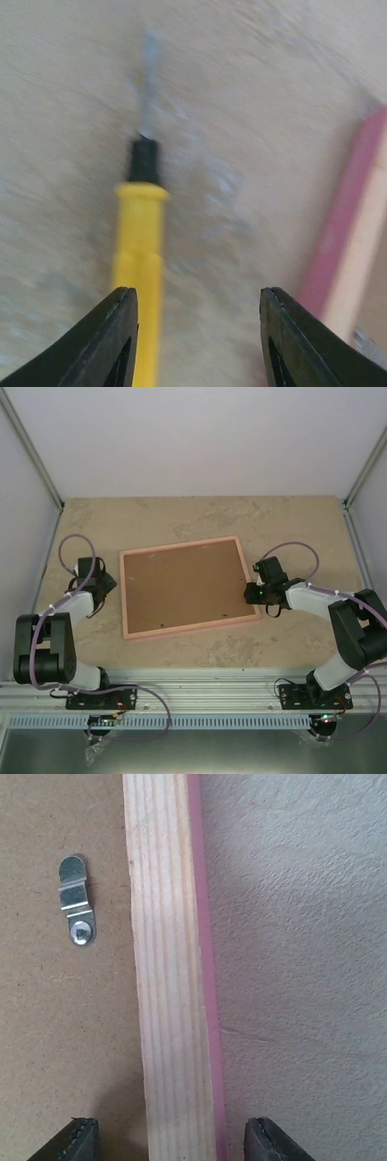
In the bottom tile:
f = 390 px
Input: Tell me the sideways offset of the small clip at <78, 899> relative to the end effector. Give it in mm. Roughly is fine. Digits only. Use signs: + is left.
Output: 27
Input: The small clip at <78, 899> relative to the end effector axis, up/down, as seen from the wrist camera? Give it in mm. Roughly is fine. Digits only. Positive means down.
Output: -51
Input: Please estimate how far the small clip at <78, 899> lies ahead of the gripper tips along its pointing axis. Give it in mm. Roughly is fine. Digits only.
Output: 40
